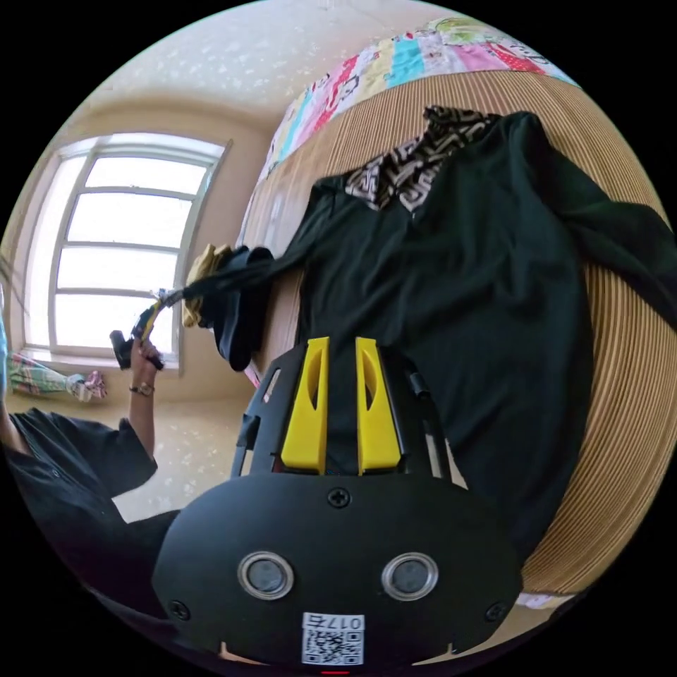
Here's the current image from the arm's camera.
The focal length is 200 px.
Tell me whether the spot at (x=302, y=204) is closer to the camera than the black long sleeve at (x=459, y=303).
No.

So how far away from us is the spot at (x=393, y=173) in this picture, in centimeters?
Approximately 22.3 cm.

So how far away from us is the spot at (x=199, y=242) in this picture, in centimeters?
Approximately 111.7 cm.

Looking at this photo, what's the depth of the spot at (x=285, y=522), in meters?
Approximately 0.038 m.

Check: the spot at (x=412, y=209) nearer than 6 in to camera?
No.

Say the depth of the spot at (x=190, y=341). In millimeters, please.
Approximately 1331 mm.

